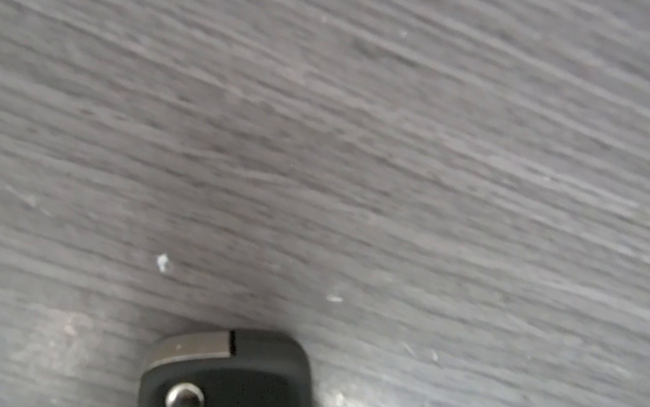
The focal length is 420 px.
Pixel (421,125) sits 9.0 centimetres from the camera.
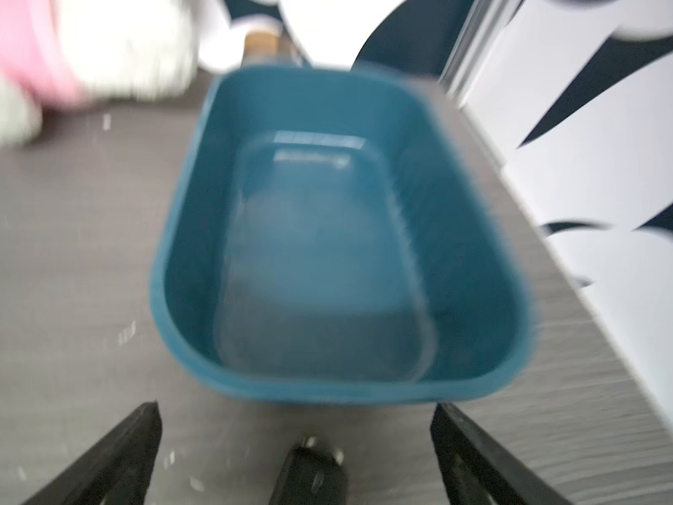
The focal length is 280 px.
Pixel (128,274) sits 18.6 centimetres from the camera.
